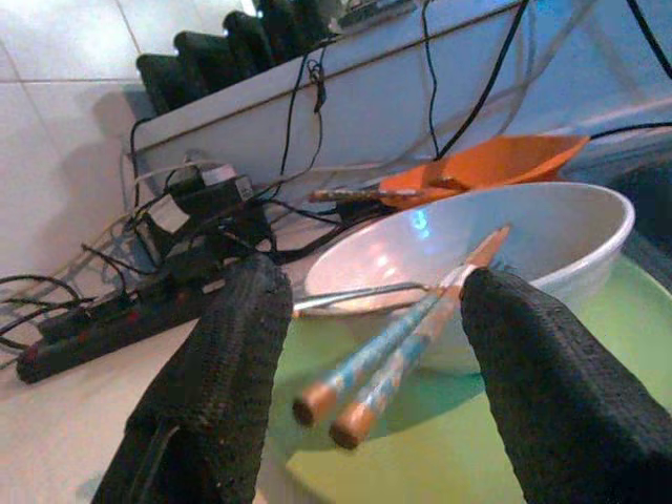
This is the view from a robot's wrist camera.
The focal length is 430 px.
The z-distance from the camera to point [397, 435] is 18.8 centimeters.
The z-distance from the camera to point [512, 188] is 26.5 centimeters.
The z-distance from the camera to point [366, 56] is 56.2 centimeters.
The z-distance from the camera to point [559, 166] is 34.2 centimeters.
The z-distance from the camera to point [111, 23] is 77.1 centimeters.
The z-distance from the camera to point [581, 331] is 7.0 centimeters.
